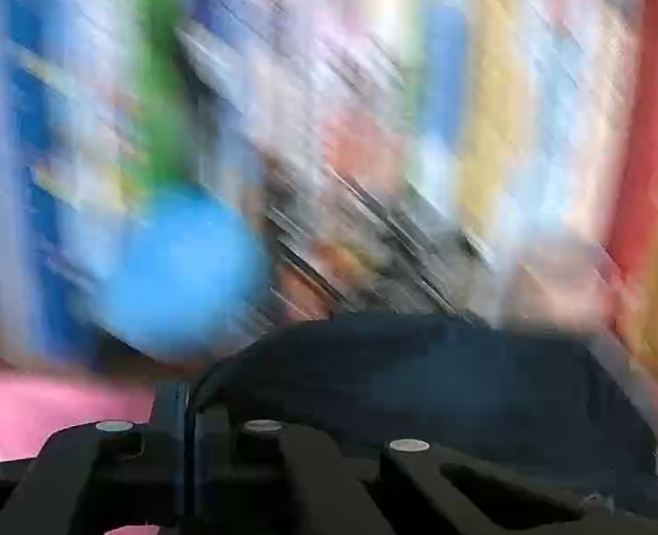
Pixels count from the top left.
Identify whichever of the spot at pixel (83, 121) and the spot at pixel (419, 77) lies farther from the camera. Answer in a sentence. The spot at pixel (419, 77) is the farther one.
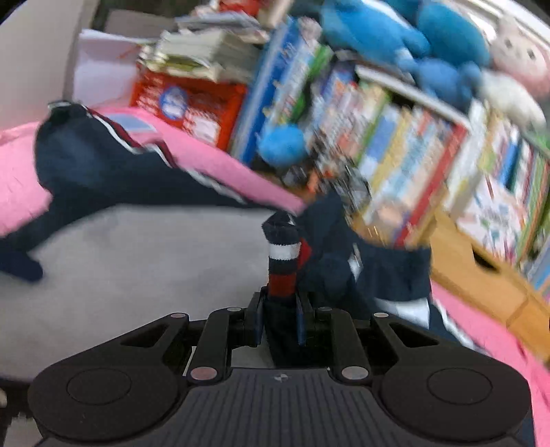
Identify whichever of the spot at pixel (125, 268) and the spot at pixel (422, 154) lies farther from the camera. Answer in a sentence. The spot at pixel (422, 154) is the farther one.
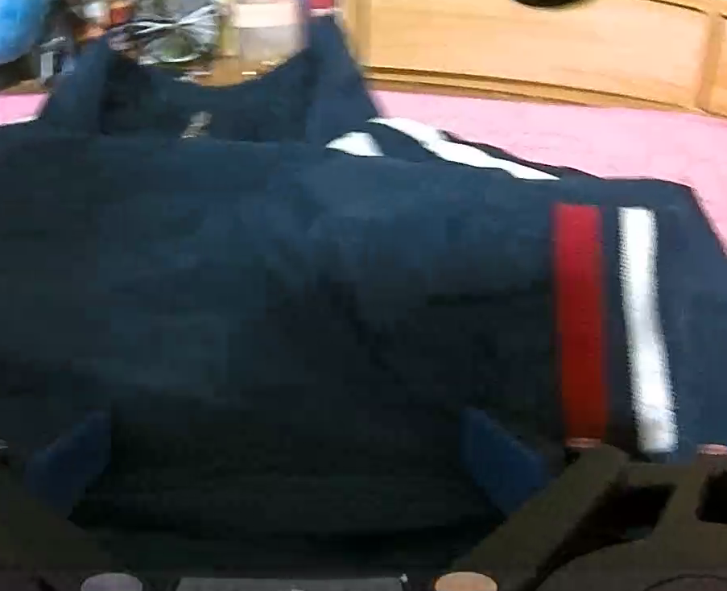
Identify whichever of the spot at pixel (683, 345) and the spot at pixel (570, 121) lies farther from the camera. Answer in a sentence. The spot at pixel (570, 121) is the farther one.
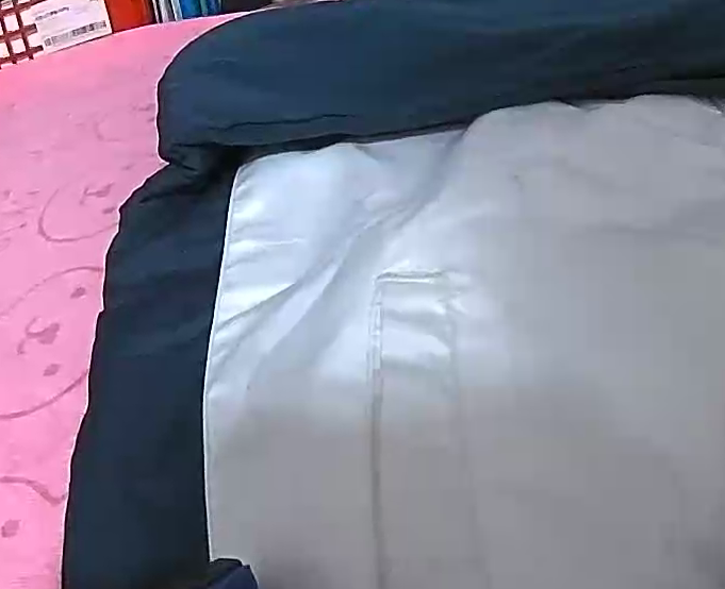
Identify whichever of the spot at pixel (124, 305) and the spot at pixel (176, 409) lies farther from the camera. Answer in a sentence. The spot at pixel (124, 305) is the farther one.
